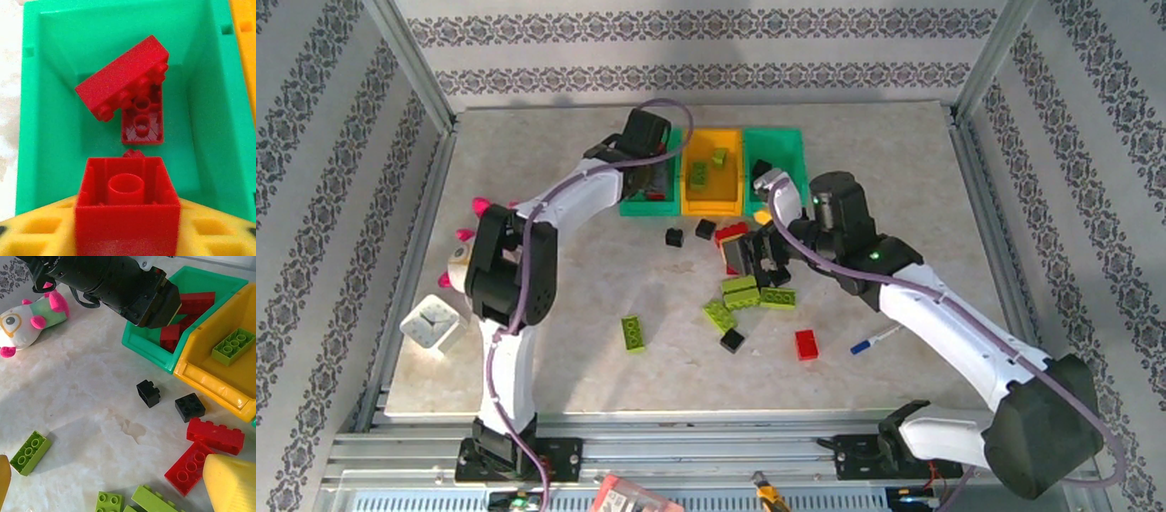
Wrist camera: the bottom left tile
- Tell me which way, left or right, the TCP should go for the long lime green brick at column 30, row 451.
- To reach the long lime green brick at column 30, row 451, the hand has to go left.
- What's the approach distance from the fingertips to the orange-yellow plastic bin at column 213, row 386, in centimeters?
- The gripper's remaining advance to be level with the orange-yellow plastic bin at column 213, row 386 is 19cm.
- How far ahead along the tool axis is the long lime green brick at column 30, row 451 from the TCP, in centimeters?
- Along where the gripper points, the separation between its tips and the long lime green brick at column 30, row 451 is 19cm.
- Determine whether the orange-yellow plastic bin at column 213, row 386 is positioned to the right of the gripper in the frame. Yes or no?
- Yes
